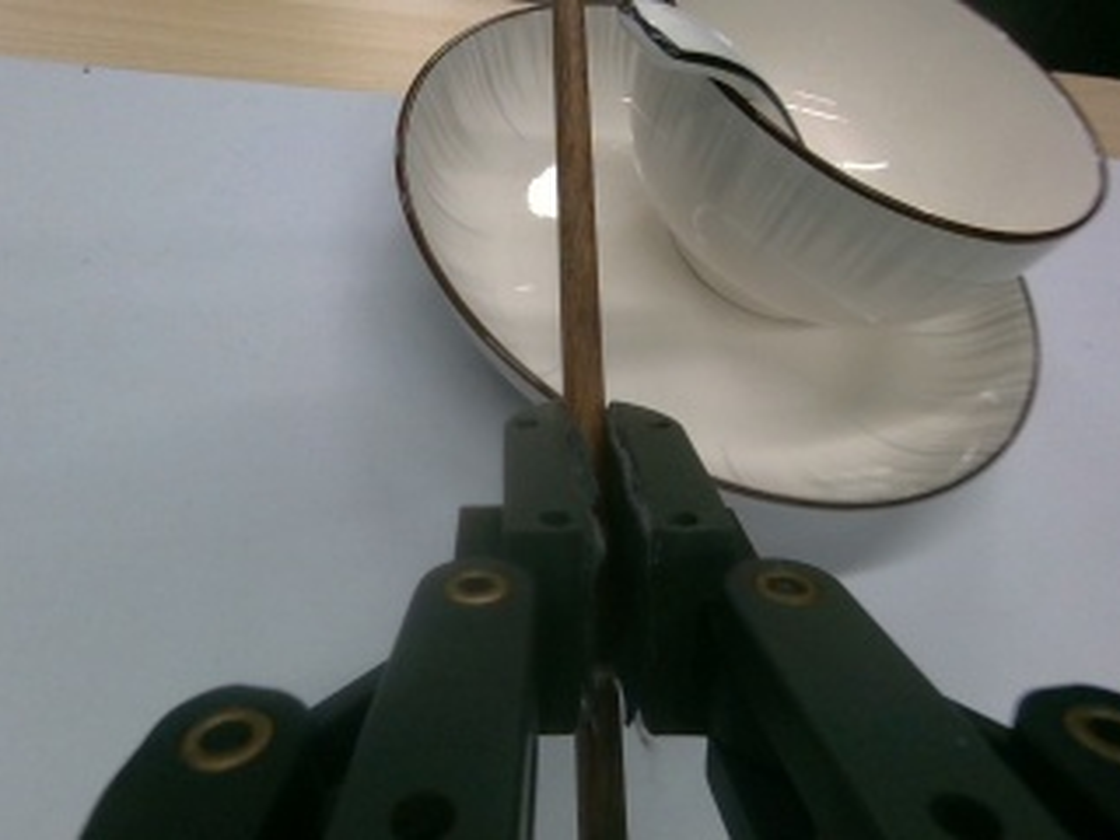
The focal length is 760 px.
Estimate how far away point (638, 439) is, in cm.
9.6
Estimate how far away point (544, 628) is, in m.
0.075
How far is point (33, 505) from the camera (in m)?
0.146
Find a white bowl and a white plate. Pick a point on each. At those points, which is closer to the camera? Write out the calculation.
White bowl: pixel (852, 218), depth ≈ 15.1 cm
White plate: pixel (831, 414), depth ≈ 20.3 cm
Compare the depths: 15.1 < 20.3
Answer: white bowl
